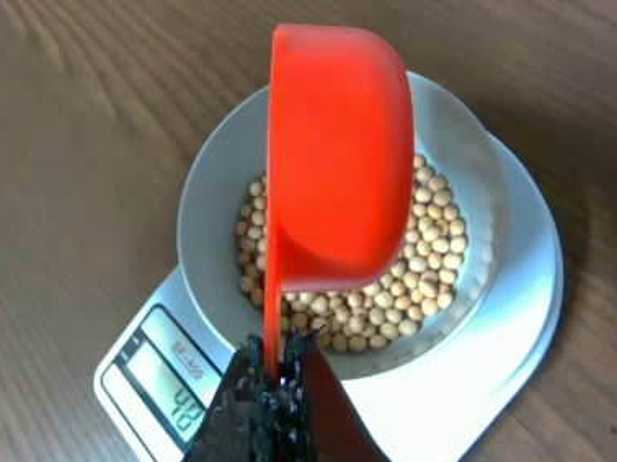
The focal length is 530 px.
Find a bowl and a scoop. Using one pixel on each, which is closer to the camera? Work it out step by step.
Bowl: at (454, 142), depth ≈ 19.2 cm
Scoop: at (341, 103), depth ≈ 9.6 cm
Compare the depths: 9.6 < 19.2
Answer: scoop
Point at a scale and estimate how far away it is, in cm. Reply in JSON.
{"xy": [428, 405], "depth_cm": 20.0}
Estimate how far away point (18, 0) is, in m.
0.43
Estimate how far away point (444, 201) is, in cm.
20.9
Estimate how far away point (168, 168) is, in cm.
32.3
